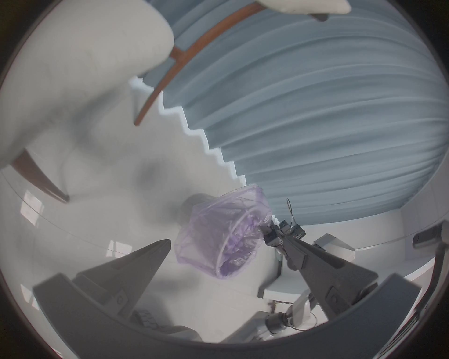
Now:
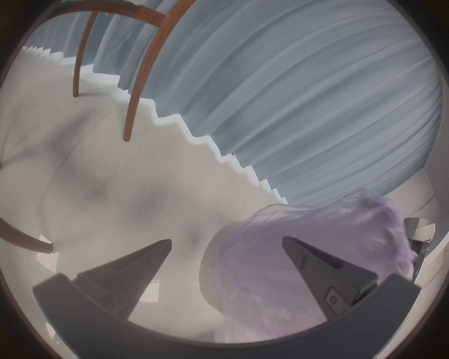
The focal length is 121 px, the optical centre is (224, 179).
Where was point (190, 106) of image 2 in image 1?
[193, 103]
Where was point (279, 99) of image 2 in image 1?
[265, 117]
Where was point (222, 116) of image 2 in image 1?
[216, 118]
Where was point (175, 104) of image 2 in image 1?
[181, 101]
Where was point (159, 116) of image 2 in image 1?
[165, 107]
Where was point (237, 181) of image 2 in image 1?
[216, 172]
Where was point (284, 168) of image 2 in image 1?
[258, 171]
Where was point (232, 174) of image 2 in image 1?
[214, 165]
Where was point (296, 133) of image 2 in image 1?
[273, 146]
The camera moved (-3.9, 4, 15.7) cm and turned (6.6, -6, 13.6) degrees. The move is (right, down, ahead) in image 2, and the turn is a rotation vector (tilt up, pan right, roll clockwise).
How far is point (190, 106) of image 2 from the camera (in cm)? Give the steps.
Same point in image 1: (193, 103)
Lens distortion: too large to triangulate
Depth by eye ~ 53.1 cm
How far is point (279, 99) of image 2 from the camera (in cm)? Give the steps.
Same point in image 1: (265, 117)
Lens distortion: too large to triangulate
Depth by eye ~ 44.1 cm
